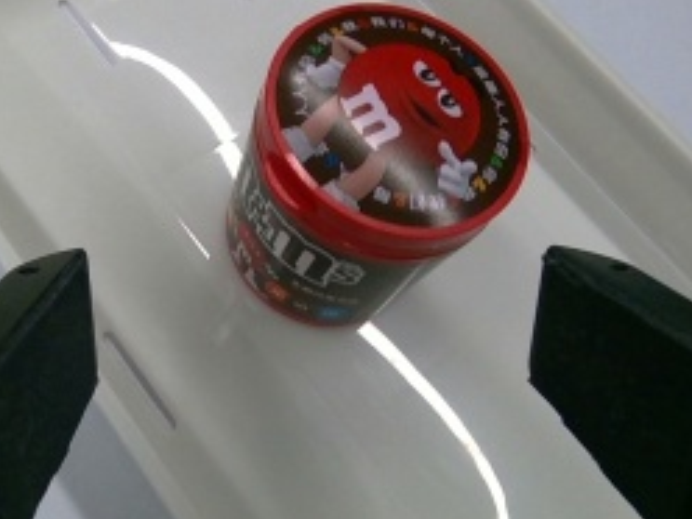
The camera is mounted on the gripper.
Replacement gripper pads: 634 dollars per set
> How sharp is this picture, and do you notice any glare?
The picture is a little soft and grainy, with bright streaks of glare on the shiny white surface.
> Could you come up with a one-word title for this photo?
Candy
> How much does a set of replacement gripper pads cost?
634 dollars
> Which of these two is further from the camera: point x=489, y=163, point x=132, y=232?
Point x=132, y=232
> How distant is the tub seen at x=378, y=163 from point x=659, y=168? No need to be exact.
14 cm
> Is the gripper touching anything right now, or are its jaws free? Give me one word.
Free
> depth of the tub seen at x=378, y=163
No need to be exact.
13 cm
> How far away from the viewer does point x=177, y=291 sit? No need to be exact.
19 cm
